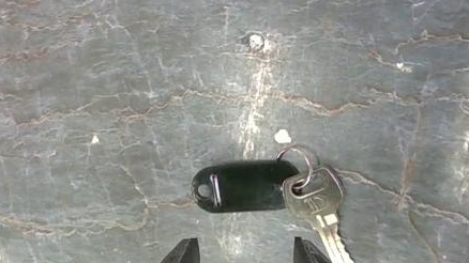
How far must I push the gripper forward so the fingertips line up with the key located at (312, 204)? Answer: 4.1 cm
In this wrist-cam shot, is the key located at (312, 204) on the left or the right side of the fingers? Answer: right
